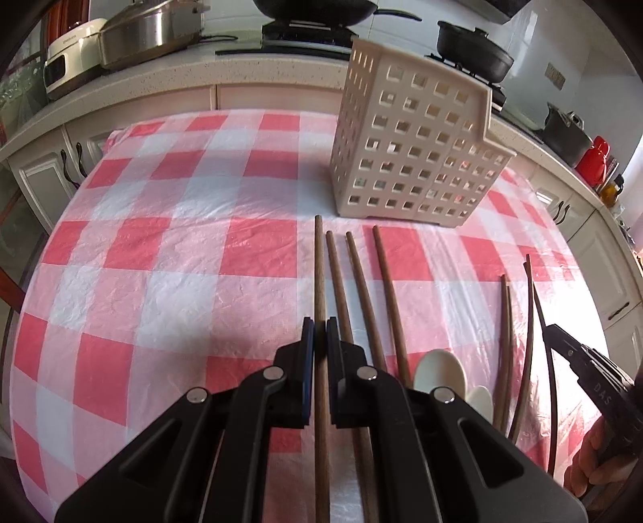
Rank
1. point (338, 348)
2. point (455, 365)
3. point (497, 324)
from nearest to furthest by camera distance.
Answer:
point (338, 348) < point (455, 365) < point (497, 324)

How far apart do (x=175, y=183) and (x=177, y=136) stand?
0.393 feet

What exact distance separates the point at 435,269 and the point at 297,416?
0.595 feet

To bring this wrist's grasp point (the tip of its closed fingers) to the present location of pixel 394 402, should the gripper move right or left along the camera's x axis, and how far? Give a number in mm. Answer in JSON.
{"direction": "right", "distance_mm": 21}

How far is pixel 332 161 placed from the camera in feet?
0.791

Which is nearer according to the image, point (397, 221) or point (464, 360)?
point (464, 360)

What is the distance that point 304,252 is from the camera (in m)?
0.191

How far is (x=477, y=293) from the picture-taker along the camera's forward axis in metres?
0.195

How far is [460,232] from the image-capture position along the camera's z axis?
23.9cm

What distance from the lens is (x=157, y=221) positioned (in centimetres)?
18.5

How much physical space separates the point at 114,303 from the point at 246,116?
1.043 ft

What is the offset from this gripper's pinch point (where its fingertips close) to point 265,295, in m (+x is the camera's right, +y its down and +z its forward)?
(-0.037, -0.014, 0.035)

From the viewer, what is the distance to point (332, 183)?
0.793 ft

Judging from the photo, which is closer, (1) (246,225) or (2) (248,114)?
(1) (246,225)

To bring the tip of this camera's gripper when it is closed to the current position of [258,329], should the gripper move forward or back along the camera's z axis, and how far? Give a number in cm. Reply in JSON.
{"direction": "forward", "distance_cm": 2.0}

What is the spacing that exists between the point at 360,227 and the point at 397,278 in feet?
0.184

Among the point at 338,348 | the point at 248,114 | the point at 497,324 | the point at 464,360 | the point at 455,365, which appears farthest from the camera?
the point at 248,114

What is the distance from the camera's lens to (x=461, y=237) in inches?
9.22

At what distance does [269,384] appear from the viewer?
70 millimetres

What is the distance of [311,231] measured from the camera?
0.668 feet

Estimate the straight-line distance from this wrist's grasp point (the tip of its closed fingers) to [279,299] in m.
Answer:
0.045

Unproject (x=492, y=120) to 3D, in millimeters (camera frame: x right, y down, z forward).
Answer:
(326, -272, 326)

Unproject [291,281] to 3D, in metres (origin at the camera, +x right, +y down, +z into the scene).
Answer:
(-0.020, 0.012, 0.174)

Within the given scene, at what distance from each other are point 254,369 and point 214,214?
5.30 inches

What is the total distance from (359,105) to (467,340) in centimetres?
19.5

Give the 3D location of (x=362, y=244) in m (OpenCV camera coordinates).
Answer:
(0.035, -0.017, 0.205)

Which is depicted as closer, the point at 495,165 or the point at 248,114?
the point at 495,165
